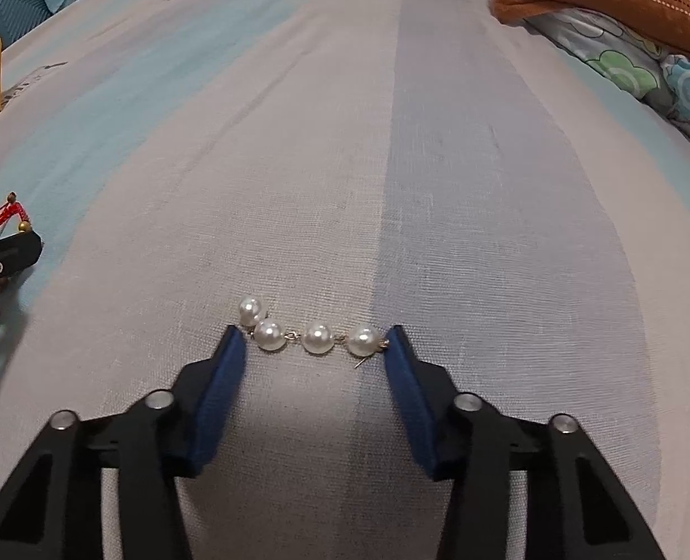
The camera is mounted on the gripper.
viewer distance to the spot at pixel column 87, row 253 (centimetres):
12.7
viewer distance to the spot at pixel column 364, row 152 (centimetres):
18.0
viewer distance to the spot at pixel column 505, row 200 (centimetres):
16.8
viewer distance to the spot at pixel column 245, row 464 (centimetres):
9.4
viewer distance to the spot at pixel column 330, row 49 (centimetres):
28.1
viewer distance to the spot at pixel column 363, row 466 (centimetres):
9.7
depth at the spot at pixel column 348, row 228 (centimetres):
14.7
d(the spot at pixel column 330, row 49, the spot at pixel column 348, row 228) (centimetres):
24.3
